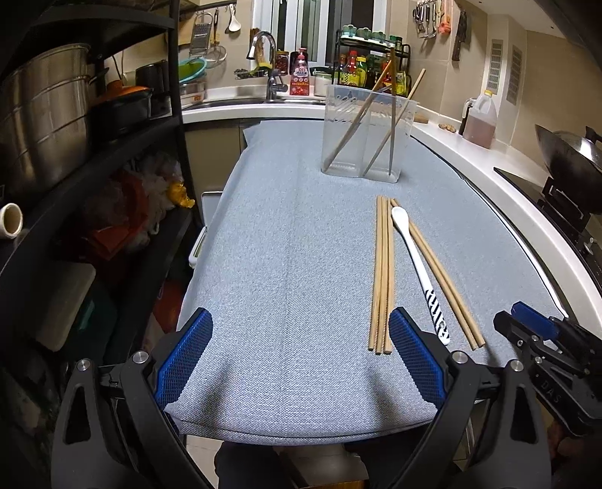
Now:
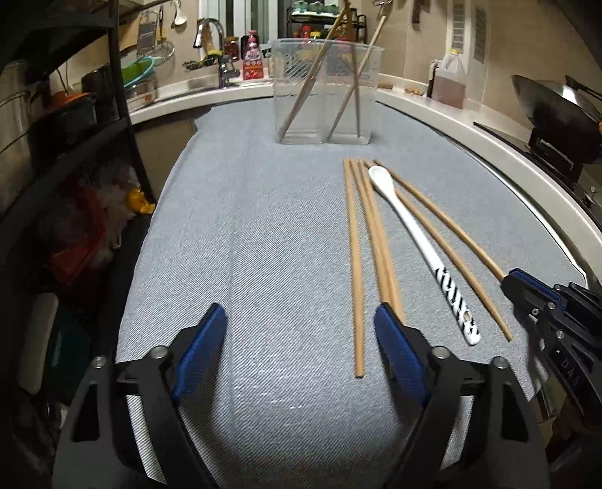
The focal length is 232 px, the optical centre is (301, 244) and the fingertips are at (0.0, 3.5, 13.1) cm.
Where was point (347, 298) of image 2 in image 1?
[362, 299]
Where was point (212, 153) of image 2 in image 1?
[266, 172]
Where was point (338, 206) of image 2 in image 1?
[365, 235]
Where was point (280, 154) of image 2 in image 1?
[323, 184]
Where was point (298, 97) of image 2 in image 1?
[344, 137]
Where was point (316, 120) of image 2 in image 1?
[356, 155]
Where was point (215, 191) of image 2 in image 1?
[271, 208]
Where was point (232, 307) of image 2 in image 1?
[287, 293]
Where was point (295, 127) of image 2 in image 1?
[338, 159]
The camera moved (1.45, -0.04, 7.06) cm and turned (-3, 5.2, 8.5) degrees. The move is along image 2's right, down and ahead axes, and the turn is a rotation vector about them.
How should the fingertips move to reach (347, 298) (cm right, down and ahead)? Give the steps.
Match in image 1: (362, 299)
Lens distortion: small
With the camera's turn undone = (362, 299) rotated by (3, -5.2, -8.5) degrees = (346, 278)
Shift in y = 278 - 298 = -20 px
Pixels from centre = 278 - 244 = 34 px
Depth = (focal length * move down - pixels from centre * move ahead) / shift = (232 * (-0.04) - 34 * 7.06) / (-20) = (-9.28 - 240.04) / (-20) = -249.32 / (-20) = 12.5 cm
Right of the camera = (x - centre x) * depth / focal length = (347 - 301) * 12.5 / 232 = 2.5 cm
Down from the camera = (y - centre y) * depth / focal length = (298 - 244) * 12.5 / 232 = 2.9 cm
From the fingertips = (right, down, depth) - fingertips = (2.5, 2.9, 12.5) - (0.0, 3.5, 13.1) = (2.5, -0.6, -0.6) cm
Between the fingers? maybe
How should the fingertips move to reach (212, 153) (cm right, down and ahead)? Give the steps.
Match in image 1: (266, 172)
Lens distortion: too large to triangulate
Depth by eye: about 29.1 cm
Right of the camera: about -12.5 cm
Down from the camera: about -12.9 cm
From the fingertips = (right, down, depth) - fingertips = (-12.5, -12.9, 29.1) - (0.0, 3.5, 13.1) = (-12.5, -16.4, 16.0) cm
Between the fingers? no
